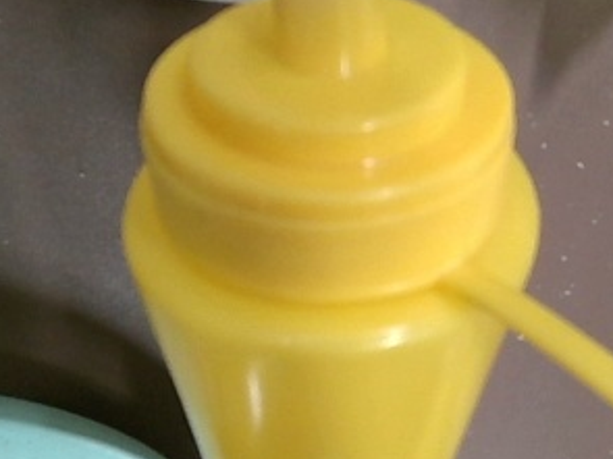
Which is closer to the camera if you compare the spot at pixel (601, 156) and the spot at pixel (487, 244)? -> spot at pixel (487, 244)
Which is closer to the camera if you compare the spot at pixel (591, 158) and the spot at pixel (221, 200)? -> spot at pixel (221, 200)
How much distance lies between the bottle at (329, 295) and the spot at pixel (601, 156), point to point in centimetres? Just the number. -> 18.0
